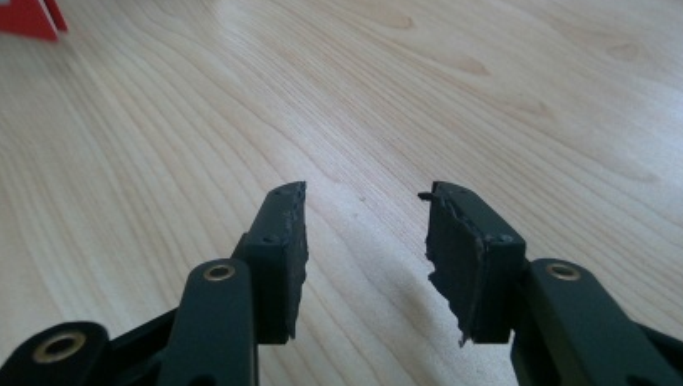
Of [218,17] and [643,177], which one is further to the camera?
[218,17]

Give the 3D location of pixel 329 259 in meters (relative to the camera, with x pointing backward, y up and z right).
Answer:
(-0.142, -0.026, -0.005)

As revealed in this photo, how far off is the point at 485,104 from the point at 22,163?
22.7cm

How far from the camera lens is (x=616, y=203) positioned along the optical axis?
14.5cm

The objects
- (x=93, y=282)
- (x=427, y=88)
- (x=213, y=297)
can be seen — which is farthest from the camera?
(x=427, y=88)

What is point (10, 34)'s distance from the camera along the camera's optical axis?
0.225 meters

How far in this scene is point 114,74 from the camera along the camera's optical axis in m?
0.201

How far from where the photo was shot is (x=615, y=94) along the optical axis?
0.559ft

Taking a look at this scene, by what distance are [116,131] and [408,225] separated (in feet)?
0.495

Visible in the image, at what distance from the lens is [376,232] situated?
0.146 m

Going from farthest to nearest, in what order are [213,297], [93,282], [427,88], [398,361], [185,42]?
[185,42] → [427,88] → [93,282] → [398,361] → [213,297]

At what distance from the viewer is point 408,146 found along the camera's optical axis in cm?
16.5

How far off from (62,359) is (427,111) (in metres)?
0.159

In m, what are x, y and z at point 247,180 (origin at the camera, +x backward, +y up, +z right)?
(-0.162, 0.006, -0.042)

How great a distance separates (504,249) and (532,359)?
2.1 centimetres

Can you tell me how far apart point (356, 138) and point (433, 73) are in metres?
0.056

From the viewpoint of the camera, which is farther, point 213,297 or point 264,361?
point 264,361

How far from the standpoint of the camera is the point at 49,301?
0.465 feet

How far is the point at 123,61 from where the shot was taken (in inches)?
8.11

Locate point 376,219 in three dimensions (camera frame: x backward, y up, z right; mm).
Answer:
(-149, -11, 14)

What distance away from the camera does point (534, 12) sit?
20.1 cm

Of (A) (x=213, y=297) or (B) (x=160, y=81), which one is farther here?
(B) (x=160, y=81)

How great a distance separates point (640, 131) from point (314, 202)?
14.6cm
